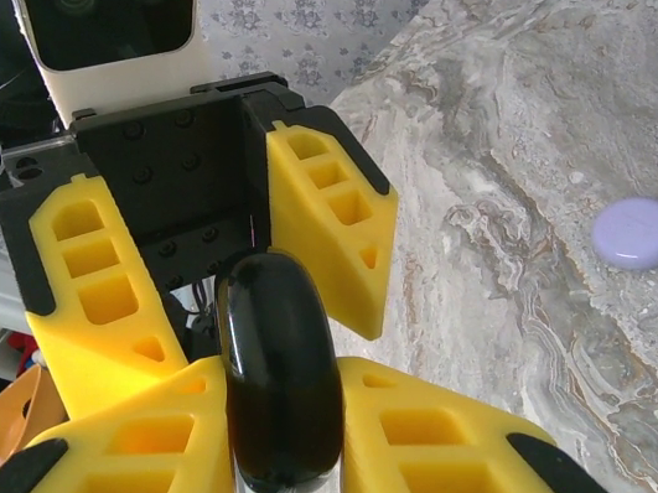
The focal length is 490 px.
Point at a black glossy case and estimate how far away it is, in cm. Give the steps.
Pixel: (269, 336)
Endpoints: (227, 378), (338, 365)
Span in pixels = sqrt((338 - 227)**2 + (378 - 365)**2) = 112 px
Actual span ~ 1.9 cm
Distance = focal length * actual span / span in pixels = 490 * 1.9 / 112 = 8.3 cm
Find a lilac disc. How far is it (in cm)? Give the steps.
Pixel: (632, 234)
Endpoints: (633, 197), (633, 269)
Span in pixels = 269 - 197 = 72 px
Actual span ~ 4.8 cm
Distance = focal length * actual span / span in pixels = 490 * 4.8 / 72 = 32.7 cm
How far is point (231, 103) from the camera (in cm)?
15.6
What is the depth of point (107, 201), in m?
0.119
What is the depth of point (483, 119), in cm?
47.3
